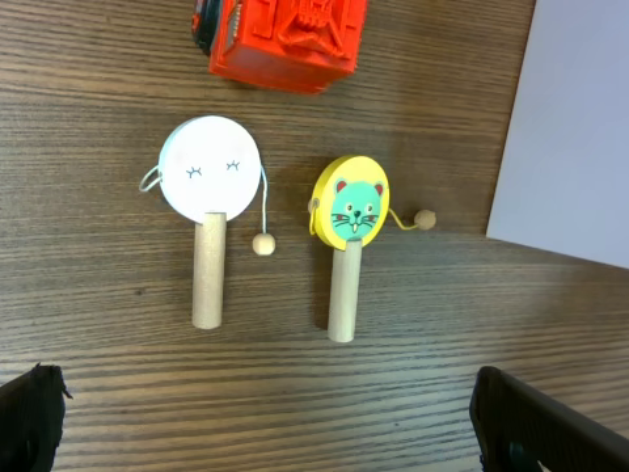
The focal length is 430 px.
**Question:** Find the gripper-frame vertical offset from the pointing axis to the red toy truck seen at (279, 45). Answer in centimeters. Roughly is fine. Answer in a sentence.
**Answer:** In the end effector's frame, the vertical correction needed to align with the red toy truck seen at (279, 45) is 7 cm up.

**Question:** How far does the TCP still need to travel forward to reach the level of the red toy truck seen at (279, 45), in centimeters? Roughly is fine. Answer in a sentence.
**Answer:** For the fingertips to be even with the red toy truck seen at (279, 45), the arm must advance 9 cm.

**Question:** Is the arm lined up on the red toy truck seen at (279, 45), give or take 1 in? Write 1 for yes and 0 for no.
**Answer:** 0

